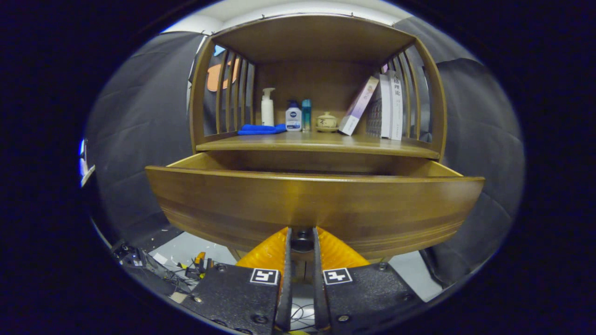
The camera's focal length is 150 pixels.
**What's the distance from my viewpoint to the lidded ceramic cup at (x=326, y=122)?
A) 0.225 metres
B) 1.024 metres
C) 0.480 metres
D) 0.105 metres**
C)

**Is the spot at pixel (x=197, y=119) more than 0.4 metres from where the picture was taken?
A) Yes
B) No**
B)

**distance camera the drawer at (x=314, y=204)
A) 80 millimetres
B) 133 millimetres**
B)

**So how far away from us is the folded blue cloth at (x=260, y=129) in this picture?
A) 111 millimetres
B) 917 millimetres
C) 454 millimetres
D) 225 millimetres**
C)

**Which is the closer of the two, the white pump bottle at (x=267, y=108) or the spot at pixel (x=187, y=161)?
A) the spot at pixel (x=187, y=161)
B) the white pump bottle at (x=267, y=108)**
A)

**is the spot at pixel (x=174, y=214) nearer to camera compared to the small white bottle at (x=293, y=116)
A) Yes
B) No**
A)

